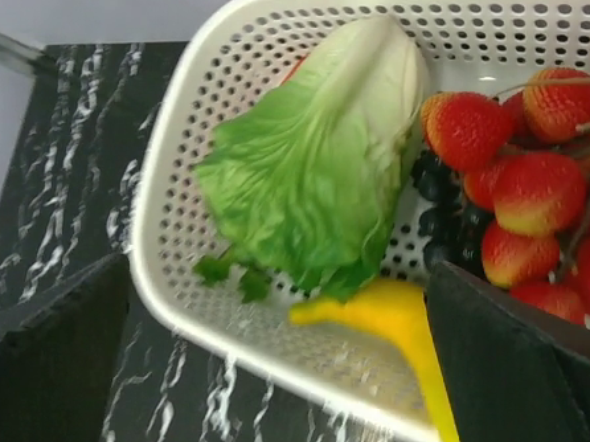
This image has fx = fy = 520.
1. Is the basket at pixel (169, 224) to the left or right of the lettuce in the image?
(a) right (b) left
b
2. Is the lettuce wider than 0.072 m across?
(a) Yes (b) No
a
